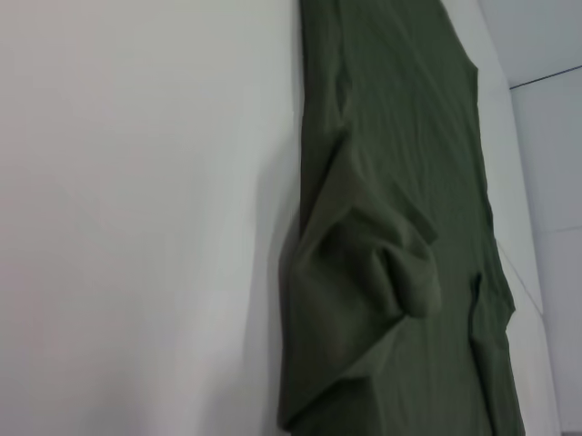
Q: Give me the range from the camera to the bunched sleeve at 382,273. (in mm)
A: 285 mm
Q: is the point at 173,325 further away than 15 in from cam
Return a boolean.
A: false
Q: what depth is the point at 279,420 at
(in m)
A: 0.247 m
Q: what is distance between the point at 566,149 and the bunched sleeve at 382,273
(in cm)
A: 104.7 cm
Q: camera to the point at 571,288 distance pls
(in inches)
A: 40.9 in
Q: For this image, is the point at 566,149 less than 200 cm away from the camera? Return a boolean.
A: true
